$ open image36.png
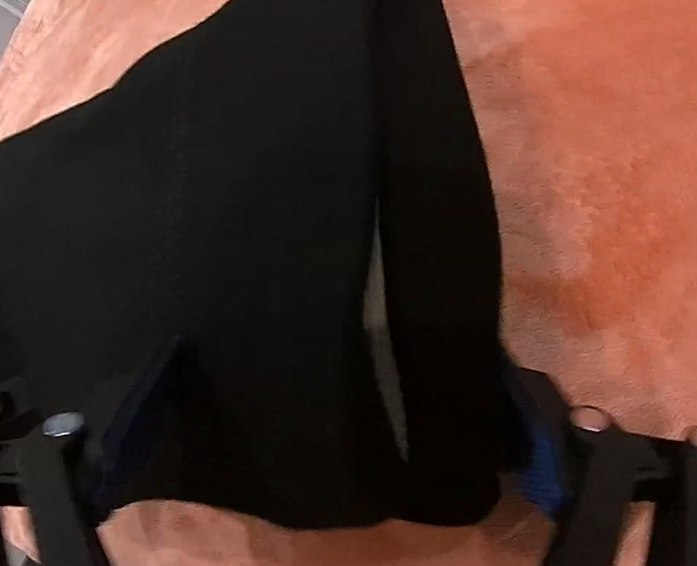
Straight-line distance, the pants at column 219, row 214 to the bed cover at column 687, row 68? Estimated: 154 mm.
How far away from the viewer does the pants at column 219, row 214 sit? Looks like 120 mm.
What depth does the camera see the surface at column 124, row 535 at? That's 165 mm.
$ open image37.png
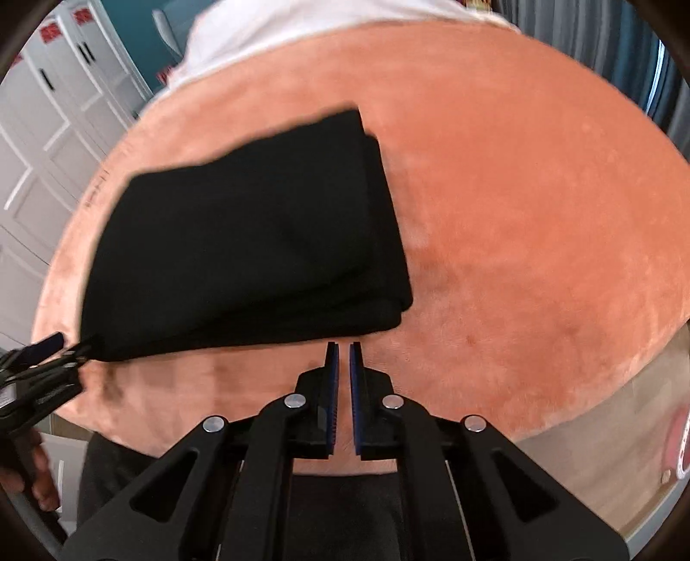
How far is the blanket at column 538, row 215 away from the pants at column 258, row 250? Estimated: 207 mm.
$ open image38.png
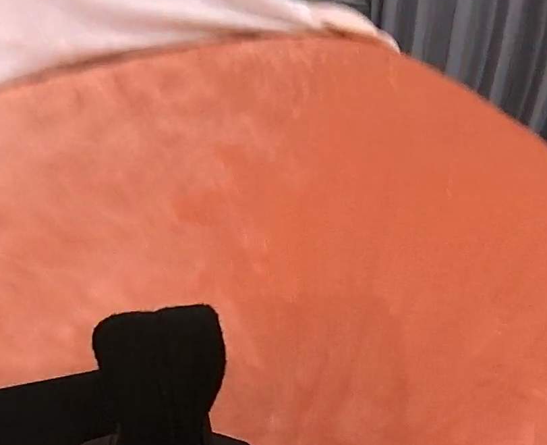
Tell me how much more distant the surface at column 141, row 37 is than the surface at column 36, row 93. 155 mm more distance.
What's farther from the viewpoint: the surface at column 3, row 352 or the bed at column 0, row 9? That's the bed at column 0, row 9.
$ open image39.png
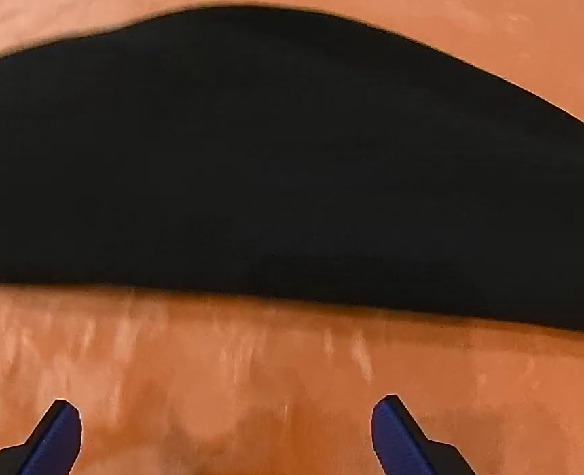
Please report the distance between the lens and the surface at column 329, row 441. Roughly 151 mm from the viewpoint.
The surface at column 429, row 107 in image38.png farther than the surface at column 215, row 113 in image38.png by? Around 105 mm, I think.
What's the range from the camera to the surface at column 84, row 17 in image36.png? Roughly 396 mm.
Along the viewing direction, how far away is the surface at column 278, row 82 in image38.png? 576 mm.
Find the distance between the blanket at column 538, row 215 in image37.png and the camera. It's roughly 163 mm from the lens.
